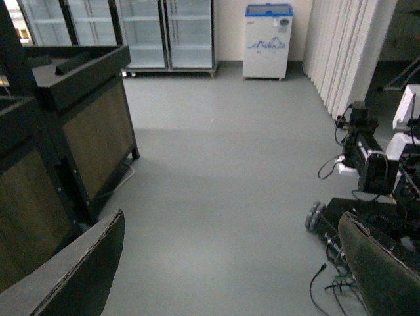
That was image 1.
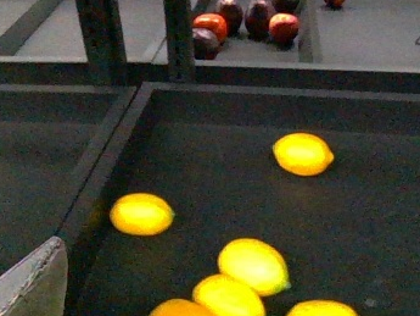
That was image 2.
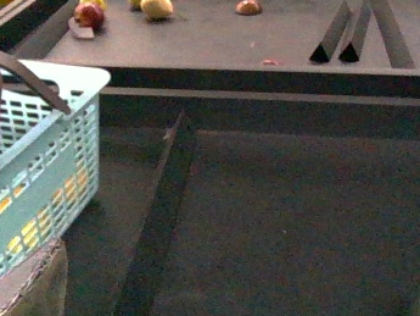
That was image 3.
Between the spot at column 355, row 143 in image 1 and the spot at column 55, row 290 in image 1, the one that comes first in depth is the spot at column 55, row 290 in image 1.
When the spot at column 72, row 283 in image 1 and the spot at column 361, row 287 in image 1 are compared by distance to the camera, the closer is the spot at column 72, row 283 in image 1.
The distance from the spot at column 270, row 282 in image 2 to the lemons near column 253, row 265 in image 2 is 2.8 cm.
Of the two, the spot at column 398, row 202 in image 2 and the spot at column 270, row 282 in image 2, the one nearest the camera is the spot at column 270, row 282 in image 2.
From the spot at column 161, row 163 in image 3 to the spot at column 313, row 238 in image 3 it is 23.8 cm.
